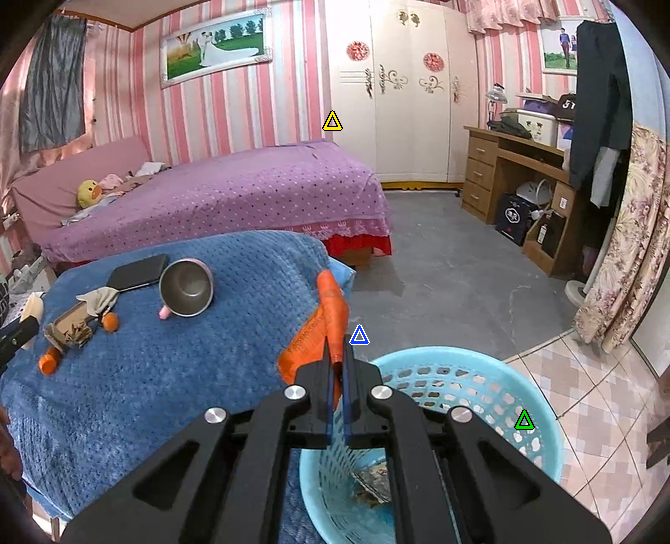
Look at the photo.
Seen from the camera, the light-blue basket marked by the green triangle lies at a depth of 0.6 feet.
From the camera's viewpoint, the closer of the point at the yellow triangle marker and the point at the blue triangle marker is the point at the blue triangle marker.
